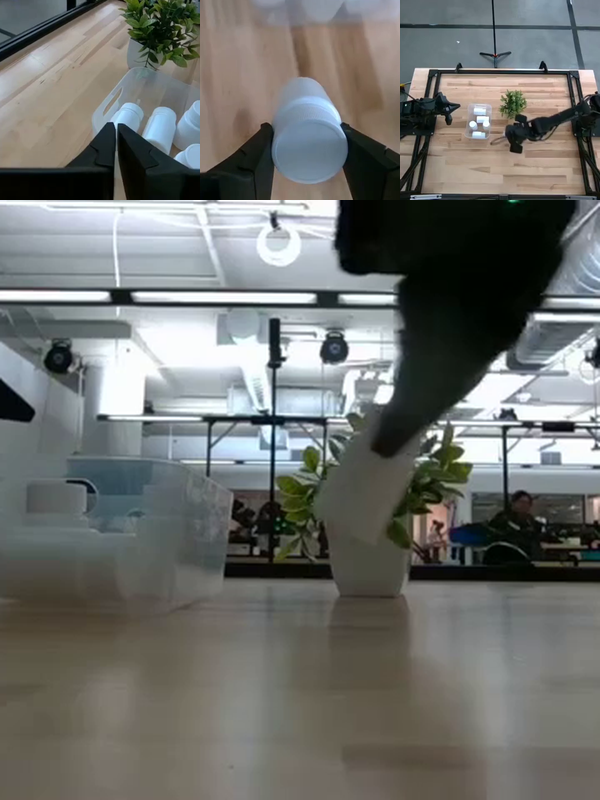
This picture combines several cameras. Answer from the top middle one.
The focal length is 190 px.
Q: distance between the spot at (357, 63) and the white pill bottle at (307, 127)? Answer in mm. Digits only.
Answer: 158
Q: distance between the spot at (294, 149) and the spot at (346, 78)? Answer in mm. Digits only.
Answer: 147
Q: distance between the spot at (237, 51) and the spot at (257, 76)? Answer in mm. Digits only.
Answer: 34
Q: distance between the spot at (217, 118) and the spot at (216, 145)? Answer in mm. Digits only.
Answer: 26
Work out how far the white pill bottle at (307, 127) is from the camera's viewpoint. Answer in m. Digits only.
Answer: 0.086
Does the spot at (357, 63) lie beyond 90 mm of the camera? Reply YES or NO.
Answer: YES
